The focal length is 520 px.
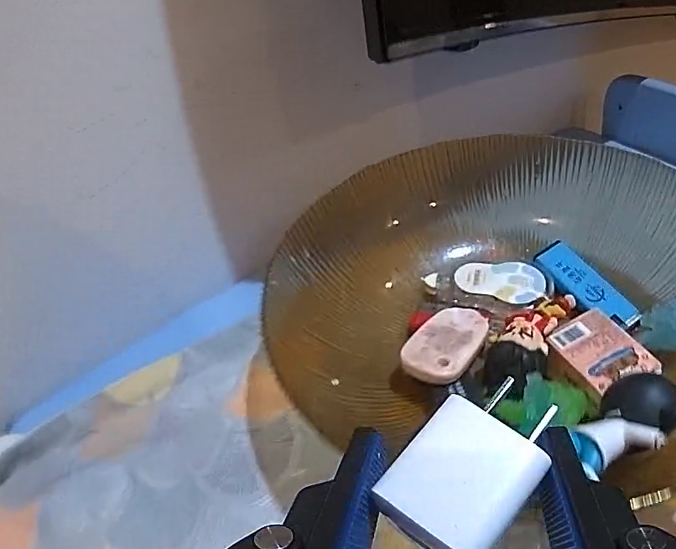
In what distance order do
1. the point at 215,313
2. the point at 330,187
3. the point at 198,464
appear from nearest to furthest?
the point at 198,464, the point at 215,313, the point at 330,187

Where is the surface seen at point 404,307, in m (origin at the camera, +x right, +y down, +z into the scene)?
(0.040, 0.020, 0.307)

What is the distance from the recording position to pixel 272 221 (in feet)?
1.298

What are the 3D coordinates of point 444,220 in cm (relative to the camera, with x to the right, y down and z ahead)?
(7.0, -3.7, 33.8)

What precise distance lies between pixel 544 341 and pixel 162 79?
280 mm

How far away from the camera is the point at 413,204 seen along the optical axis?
0.333 m

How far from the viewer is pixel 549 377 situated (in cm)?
25.0

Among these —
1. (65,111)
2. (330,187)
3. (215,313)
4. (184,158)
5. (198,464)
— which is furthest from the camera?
(330,187)

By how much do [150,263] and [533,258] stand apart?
0.864ft

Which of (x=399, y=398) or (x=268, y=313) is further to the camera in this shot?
(x=399, y=398)

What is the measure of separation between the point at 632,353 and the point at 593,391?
0.033m

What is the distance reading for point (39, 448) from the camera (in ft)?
0.855

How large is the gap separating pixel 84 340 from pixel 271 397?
16.5 centimetres

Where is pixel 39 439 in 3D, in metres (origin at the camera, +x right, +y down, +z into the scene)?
(-0.186, 0.092, 0.263)

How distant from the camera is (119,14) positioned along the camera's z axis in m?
0.267

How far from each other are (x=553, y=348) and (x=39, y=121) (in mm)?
328

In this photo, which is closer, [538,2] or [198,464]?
[198,464]

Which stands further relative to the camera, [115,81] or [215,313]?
[215,313]

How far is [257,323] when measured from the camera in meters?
0.338

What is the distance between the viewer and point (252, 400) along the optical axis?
0.285m

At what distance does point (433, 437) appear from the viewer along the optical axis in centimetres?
9.5

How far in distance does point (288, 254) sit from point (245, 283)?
0.134 m

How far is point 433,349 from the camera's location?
0.839ft
